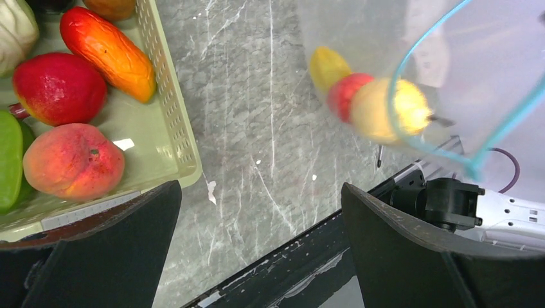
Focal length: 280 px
- In which lateral direction, left or right, does the red fruit seen at [59, 85] sit relative to the gripper?
- The red fruit seen at [59, 85]? left.
- what's the side-to-side gap from the fingers to the peach seen at [72, 160]
- Probably 17.4 cm to the left.
- Is the pale green tray seen at [148, 128] positioned to the left or right of the gripper in this frame?
- Looks like left.
- tcp to the pale green tray seen at [148, 128] along the approach axis, how far
- Something like 16.6 cm.
- Forward gap along the gripper's pointing direction between gripper tips and the peach seen at [72, 160]?
- Estimated 7.1 cm.
